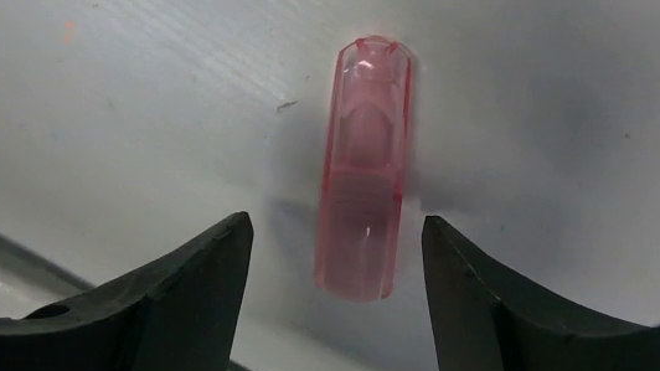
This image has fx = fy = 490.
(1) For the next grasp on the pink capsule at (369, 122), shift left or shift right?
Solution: right
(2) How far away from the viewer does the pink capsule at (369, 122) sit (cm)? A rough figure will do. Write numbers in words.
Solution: fourteen centimetres
